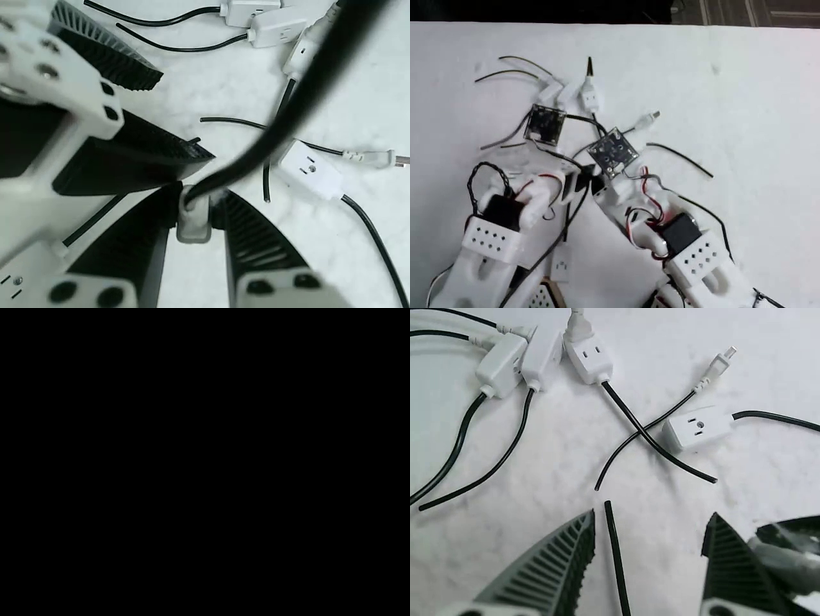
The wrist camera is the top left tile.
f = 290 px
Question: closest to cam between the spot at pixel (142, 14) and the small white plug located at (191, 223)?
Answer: The small white plug located at (191, 223)

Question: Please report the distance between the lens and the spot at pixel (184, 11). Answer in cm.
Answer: Roughly 28.4 cm

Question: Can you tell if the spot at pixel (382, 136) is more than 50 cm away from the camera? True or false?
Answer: False

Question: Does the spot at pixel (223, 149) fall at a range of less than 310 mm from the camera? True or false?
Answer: True

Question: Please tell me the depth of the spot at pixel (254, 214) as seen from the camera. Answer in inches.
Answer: Roughly 4.4 in

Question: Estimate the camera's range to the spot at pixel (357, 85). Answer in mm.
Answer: Roughly 275 mm

